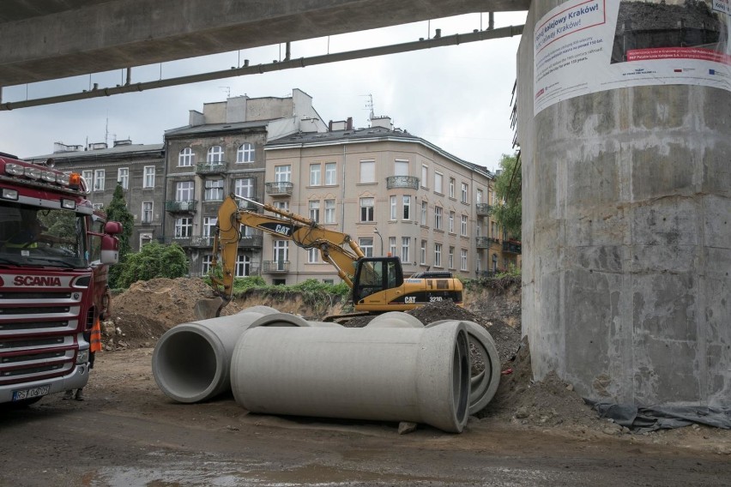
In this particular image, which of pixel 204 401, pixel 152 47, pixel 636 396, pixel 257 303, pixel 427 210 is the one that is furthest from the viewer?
pixel 427 210

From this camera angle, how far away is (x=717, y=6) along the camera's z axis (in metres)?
8.45

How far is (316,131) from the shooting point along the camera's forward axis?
54.1m

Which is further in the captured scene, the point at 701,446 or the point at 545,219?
the point at 545,219

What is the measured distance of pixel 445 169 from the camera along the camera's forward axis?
5259 cm

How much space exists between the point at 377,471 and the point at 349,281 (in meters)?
13.6

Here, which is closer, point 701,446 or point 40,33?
point 701,446

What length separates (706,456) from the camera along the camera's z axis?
22.7 ft

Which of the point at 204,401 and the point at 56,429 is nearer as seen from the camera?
the point at 56,429

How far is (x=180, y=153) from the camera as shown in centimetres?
5556

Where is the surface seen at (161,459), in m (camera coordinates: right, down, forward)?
(-2.10, 2.23, 6.79)

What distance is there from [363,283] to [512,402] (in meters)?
10.8

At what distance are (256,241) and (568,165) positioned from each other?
4408 cm

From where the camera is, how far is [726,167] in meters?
8.22

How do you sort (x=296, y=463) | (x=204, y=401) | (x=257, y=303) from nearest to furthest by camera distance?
1. (x=296, y=463)
2. (x=204, y=401)
3. (x=257, y=303)

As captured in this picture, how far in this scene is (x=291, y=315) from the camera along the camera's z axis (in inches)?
425

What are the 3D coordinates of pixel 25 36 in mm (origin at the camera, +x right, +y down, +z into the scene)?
(-6650, -4050, 12867)

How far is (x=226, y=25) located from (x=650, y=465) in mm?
9280

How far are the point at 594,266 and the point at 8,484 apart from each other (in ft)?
22.4

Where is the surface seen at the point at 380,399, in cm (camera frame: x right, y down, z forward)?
(18, 191, 805)

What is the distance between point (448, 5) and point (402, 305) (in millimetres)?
10491

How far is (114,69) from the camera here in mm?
13461

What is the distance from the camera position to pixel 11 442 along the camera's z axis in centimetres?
748
